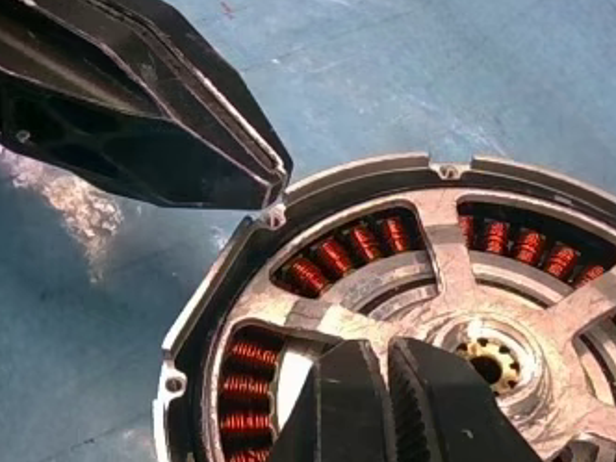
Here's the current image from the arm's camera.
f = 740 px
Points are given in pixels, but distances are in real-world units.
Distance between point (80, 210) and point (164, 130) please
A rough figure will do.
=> approximately 0.07 m
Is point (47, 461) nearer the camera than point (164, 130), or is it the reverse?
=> point (164, 130)
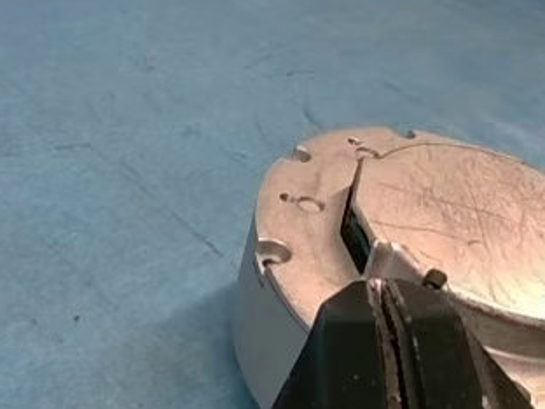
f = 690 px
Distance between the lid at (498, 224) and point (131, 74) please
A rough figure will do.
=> approximately 0.15 m
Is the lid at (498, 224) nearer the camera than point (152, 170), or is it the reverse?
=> the lid at (498, 224)
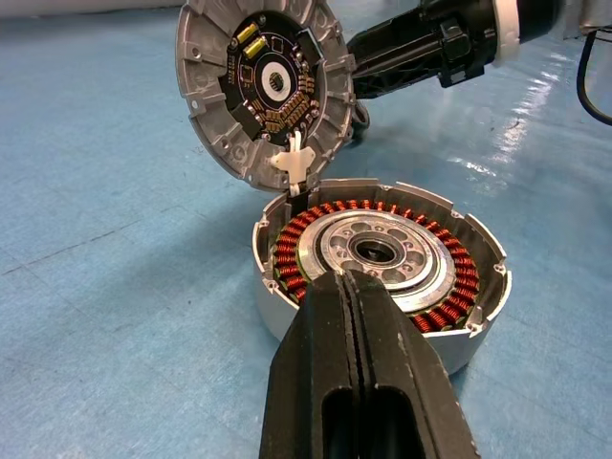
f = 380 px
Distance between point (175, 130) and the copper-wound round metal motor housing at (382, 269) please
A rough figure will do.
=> approximately 0.20 m
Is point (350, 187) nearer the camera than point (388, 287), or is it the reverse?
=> point (388, 287)
